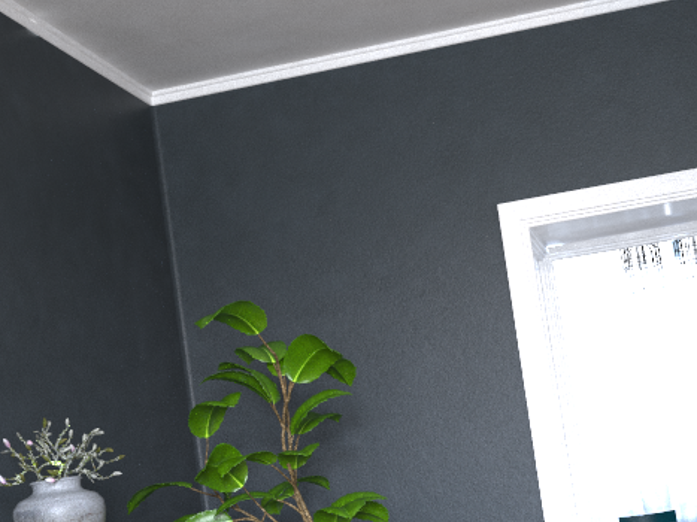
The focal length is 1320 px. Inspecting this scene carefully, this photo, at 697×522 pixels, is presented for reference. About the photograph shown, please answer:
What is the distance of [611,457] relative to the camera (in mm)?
9341

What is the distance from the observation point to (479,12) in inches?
203

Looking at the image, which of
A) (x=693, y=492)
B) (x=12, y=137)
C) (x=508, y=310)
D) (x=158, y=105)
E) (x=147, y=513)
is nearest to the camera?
(x=12, y=137)

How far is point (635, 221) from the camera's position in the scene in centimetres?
567

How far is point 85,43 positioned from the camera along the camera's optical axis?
4.96m

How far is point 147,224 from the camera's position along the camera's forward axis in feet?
17.4

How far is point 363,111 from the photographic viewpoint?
538 centimetres

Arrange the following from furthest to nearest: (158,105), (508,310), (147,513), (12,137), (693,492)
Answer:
(693,492)
(158,105)
(508,310)
(147,513)
(12,137)

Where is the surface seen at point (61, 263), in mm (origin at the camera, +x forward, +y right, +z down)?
(4505, -955, 12)

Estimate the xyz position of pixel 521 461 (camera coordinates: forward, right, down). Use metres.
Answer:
(5.03, 0.67, 0.77)

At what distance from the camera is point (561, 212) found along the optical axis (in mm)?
5087

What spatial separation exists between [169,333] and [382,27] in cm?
146

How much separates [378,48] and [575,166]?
0.93 metres

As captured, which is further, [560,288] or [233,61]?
[560,288]

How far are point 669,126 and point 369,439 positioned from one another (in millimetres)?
1679

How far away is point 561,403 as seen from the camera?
5910 millimetres

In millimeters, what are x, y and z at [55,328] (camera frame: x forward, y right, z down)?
(4369, -950, 224)

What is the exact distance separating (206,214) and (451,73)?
1144 mm

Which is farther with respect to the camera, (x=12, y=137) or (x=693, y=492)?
(x=693, y=492)

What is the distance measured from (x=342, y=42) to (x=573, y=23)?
0.91 meters

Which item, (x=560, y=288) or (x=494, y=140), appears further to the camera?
(x=560, y=288)

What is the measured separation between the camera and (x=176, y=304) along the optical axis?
215 inches

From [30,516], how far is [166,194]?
2.26 m
